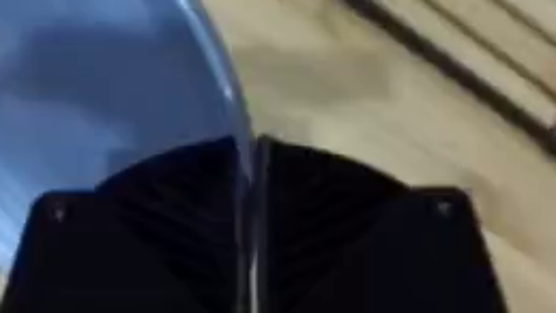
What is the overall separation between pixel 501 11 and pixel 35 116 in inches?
14.07

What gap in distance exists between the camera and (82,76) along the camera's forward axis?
0.223 metres

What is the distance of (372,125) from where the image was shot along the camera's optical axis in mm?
496

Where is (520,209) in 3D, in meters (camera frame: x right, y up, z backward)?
(0.160, -0.034, -0.533)

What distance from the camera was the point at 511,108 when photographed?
1.686 ft

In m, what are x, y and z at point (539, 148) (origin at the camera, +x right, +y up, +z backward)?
(0.173, 0.006, -0.530)

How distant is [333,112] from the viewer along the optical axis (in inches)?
19.23

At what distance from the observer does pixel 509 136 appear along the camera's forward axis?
523 mm

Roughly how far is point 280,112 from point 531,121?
0.165 metres

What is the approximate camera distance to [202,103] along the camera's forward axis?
209 mm

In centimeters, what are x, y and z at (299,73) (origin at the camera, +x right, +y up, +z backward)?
(1.3, 5.1, -47.9)

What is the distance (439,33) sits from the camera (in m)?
0.498

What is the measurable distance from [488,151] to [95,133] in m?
0.347

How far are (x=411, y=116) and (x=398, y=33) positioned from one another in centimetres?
5.4

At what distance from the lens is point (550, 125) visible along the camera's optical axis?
1.736 feet

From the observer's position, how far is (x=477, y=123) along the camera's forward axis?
515 mm

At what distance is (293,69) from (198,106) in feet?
0.892
